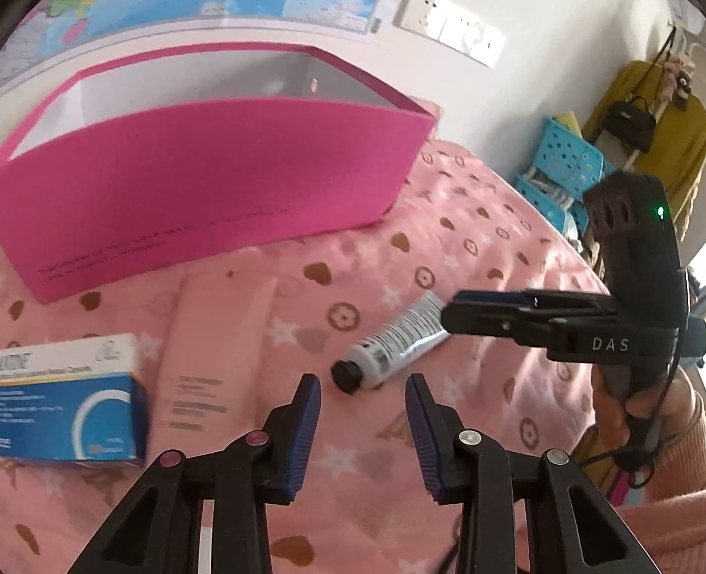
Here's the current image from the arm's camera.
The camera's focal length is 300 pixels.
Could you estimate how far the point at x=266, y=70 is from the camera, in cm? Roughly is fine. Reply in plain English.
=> The point at x=266, y=70 is at a depth of 28 cm.
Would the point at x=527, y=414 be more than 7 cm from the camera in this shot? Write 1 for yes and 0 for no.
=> 1
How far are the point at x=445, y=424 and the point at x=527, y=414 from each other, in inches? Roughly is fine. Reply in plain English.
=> Taking depth into account, the point at x=445, y=424 and the point at x=527, y=414 are 5 in apart.
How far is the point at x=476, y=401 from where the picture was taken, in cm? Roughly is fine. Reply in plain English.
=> The camera is separated from the point at x=476, y=401 by 16 cm.
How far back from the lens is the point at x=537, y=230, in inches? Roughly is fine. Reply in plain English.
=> The point at x=537, y=230 lies at roughly 14 in from the camera.
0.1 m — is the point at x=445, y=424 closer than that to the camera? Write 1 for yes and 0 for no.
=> 1
